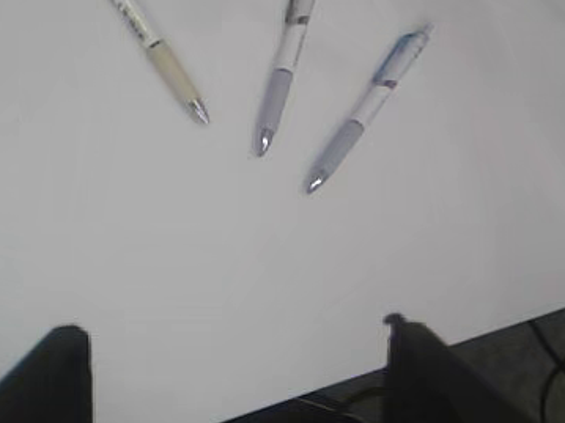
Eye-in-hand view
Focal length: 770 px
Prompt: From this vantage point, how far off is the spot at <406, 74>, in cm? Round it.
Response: 51 cm

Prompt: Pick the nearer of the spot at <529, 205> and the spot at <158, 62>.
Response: the spot at <158, 62>

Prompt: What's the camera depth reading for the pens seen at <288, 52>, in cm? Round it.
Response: 47 cm

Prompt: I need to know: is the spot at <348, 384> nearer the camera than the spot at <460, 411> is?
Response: no

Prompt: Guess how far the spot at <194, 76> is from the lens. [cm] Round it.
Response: 45 cm

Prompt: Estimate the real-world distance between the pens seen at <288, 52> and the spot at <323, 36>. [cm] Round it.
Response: 3 cm

